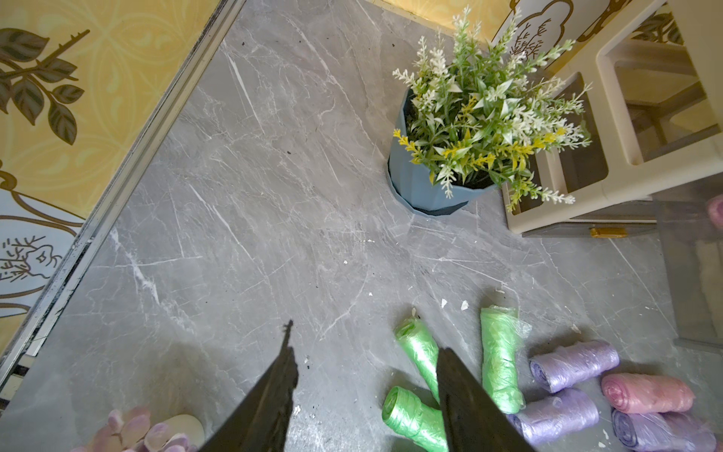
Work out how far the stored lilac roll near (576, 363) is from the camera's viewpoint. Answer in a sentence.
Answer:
Along the camera's viewing axis, the stored lilac roll near (576, 363) is 12.1 inches out.
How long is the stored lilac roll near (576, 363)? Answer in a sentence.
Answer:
The length of the stored lilac roll near (576, 363) is about 4.1 inches.
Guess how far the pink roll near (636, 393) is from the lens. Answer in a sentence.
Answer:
The picture puts the pink roll near (636, 393) at a depth of 12.1 inches.
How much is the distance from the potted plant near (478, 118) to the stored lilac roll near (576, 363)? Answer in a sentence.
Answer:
The distance separating the potted plant near (478, 118) and the stored lilac roll near (576, 363) is roughly 12.1 inches.
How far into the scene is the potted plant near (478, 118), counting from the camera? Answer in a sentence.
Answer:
From the viewpoint of this photo, the potted plant near (478, 118) is 8.6 inches away.
